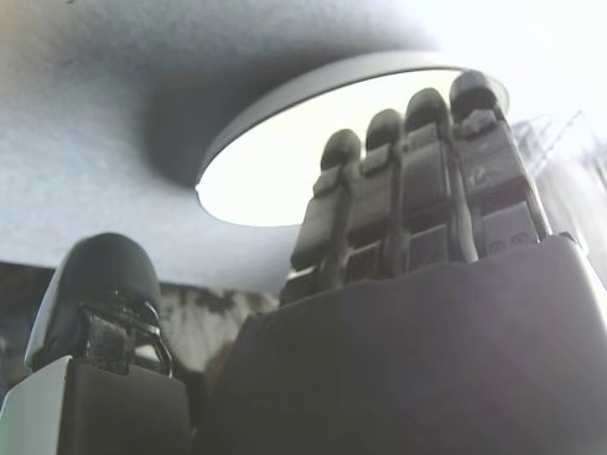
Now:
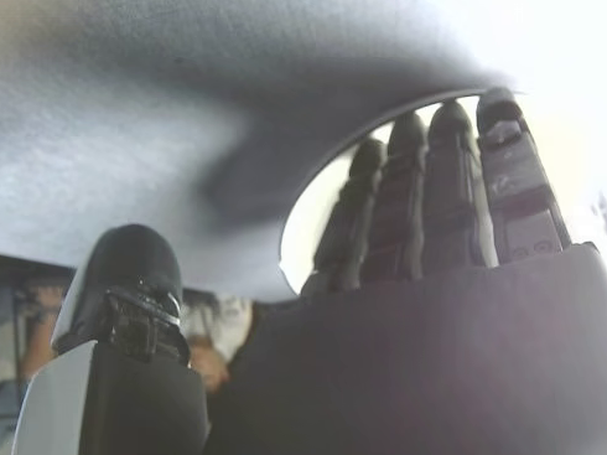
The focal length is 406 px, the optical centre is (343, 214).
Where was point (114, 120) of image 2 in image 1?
[31, 85]
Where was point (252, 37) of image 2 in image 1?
out of view
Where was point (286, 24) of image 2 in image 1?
out of view
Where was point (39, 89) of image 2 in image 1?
out of view
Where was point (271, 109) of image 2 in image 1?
[196, 55]
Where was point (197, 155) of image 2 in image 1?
[137, 121]
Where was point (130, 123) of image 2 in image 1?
[50, 87]
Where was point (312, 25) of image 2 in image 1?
out of view
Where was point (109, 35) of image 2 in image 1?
out of view
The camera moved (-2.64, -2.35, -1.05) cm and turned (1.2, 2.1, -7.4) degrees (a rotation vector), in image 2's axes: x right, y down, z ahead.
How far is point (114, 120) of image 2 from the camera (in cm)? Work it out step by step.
Same point in image 1: (31, 85)
Lens distortion: small
Corrected for the turn = (31, 85) rotated by (-1.2, -2.1, 7.4) degrees = (29, 50)
Shift in x = 29 − 114 = -85 px
Pixels from centre = 29 − 343 = -314 px
Depth = (focal length × move right − pixels from centre × move ahead) ÷ shift = (406 × (-2.64) − (-314) × (-1.05)) ÷ (-85) = (-1071.84 − 329.7) ÷ (-85) = -1401.54 ÷ (-85) = 16.5 cm
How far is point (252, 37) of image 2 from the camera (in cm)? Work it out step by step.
Same point in image 1: out of view, so can't triangulate
Depth by eye ≈ 13.1 cm
